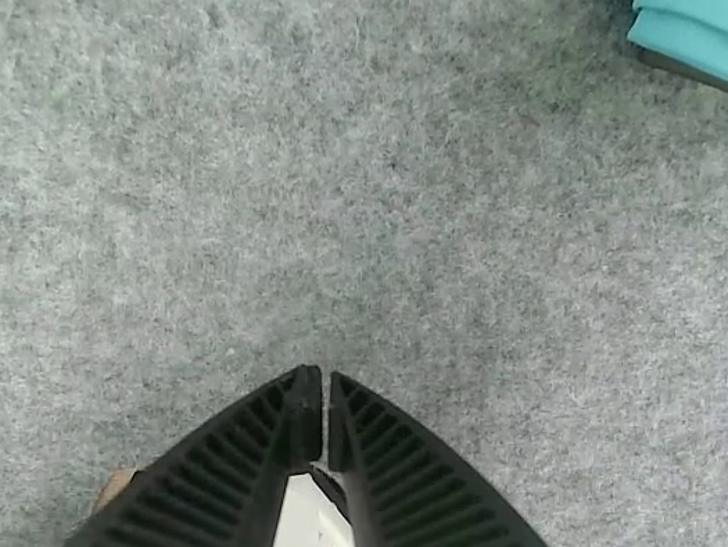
Of the two, the spot at pixel [74, 86] and the spot at pixel [326, 492], the one nearest the camera is the spot at pixel [74, 86].
The distance from the camera to the spot at pixel [250, 295] comes out to 9 in.
The distance from the camera to the spot at pixel [298, 486] comes out to 9 in.
The spot at pixel [74, 347] lies at roughly 9 in from the camera.
The spot at pixel [169, 246] lies at roughly 8 in from the camera.
